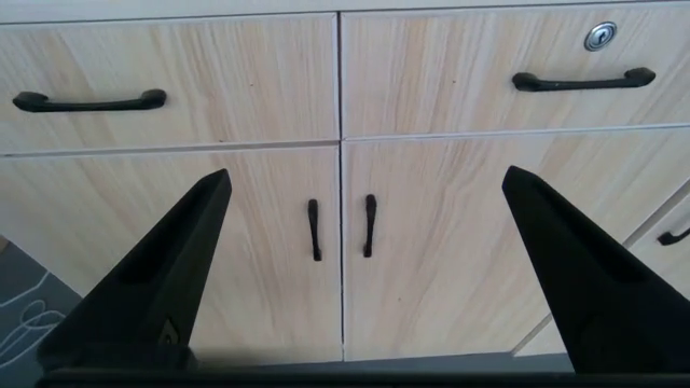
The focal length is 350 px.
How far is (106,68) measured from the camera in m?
0.295

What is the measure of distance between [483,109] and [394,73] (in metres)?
0.117

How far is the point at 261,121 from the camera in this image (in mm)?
354

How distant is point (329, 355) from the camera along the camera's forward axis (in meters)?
0.907

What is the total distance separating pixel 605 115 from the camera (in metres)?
0.397

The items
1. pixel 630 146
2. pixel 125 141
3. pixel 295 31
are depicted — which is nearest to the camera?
pixel 295 31

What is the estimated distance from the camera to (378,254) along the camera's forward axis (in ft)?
1.948

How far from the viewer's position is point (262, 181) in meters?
0.427

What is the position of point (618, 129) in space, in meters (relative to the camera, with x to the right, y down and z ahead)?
(0.325, -0.072, 0.417)

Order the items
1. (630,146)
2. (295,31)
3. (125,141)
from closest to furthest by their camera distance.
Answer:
(295,31) → (125,141) → (630,146)

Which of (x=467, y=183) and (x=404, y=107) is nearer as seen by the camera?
(x=404, y=107)

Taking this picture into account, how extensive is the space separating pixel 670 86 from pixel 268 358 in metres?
0.981

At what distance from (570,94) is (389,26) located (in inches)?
8.47

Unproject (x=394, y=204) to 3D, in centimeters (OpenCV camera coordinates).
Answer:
(6.9, 1.9, 49.5)

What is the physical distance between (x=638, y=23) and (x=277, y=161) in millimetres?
367

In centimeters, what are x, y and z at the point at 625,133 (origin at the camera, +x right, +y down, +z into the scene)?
(33.7, -6.9, 42.1)

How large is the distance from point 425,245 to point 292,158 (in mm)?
288

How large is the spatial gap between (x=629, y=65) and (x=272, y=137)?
36.3 cm

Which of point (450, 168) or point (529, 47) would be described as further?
point (450, 168)

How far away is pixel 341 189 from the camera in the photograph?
0.454m

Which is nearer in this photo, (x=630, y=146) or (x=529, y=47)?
(x=529, y=47)

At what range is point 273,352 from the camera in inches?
36.45

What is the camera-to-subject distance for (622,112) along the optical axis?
1.298ft
